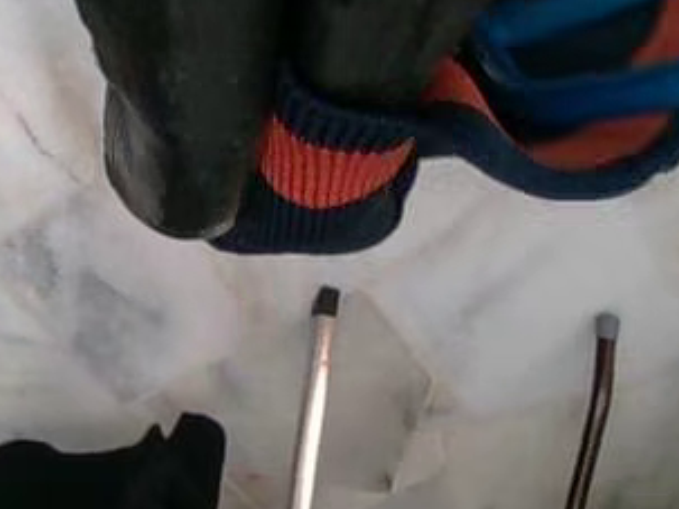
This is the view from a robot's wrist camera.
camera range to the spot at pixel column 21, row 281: 92 cm
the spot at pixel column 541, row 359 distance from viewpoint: 104 cm
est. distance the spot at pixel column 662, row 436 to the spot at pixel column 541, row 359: 21 cm
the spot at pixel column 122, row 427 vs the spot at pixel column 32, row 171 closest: the spot at pixel column 32, row 171
